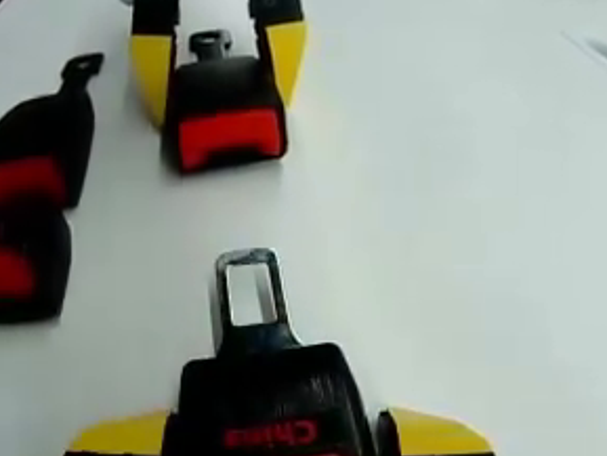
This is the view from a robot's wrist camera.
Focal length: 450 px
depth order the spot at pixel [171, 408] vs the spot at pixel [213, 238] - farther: the spot at pixel [213, 238]
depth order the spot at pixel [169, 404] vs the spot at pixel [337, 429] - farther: the spot at pixel [169, 404]
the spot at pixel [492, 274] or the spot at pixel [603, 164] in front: the spot at pixel [492, 274]
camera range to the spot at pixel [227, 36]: 0.293 meters
